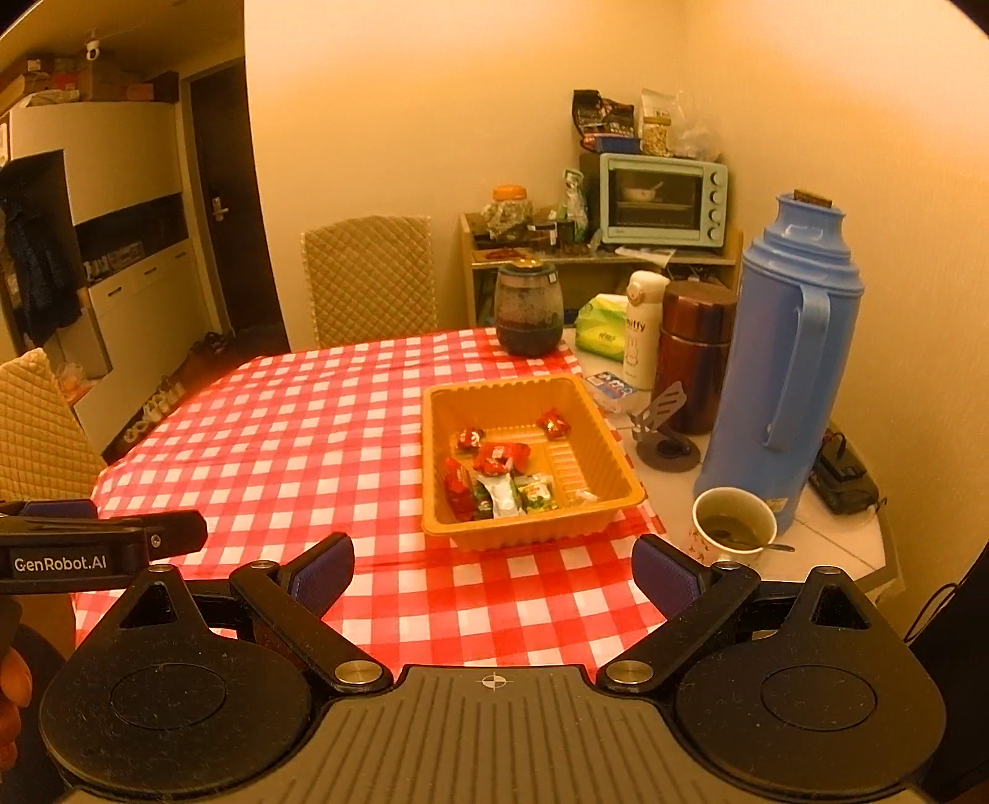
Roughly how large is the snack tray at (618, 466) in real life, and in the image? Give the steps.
Physical size ≈ 21.7 cm
Edge pixels: (422, 471), (624, 452)
Size in the image = √((624 − 422)² + (471 − 452)²) = 203 px
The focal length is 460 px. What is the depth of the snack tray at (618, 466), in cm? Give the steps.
Depth = focal length × physical size / size in the image = 460 × 21.7 / 203 = 49.2 cm
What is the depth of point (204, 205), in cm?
264.4
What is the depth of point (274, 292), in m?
3.078
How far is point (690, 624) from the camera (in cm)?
6.7
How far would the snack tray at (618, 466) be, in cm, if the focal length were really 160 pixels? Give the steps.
Depth = focal length × physical size / size in the image = 160 × 21.7 / 203 = 17.1 cm
